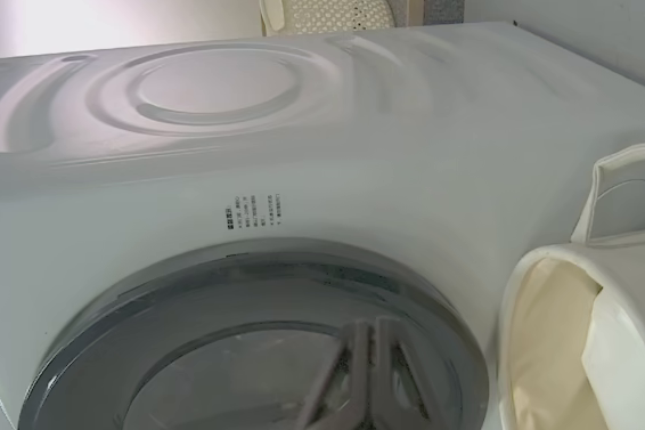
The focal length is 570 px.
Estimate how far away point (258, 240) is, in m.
0.488
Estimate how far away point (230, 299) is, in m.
0.484
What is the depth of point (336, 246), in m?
0.487
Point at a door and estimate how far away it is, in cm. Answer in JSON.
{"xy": [251, 416], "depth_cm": 63.4}
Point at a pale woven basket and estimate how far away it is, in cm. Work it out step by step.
Pixel: (325, 7)
Opposite edges: (259, 7), (390, 7)
Size in the image = 390 − 259 = 131 px
True size ≈ 24.9 cm
Depth = focal length × true size ÷ size in the image = 570 × 24.9 ÷ 131 = 108.3 cm
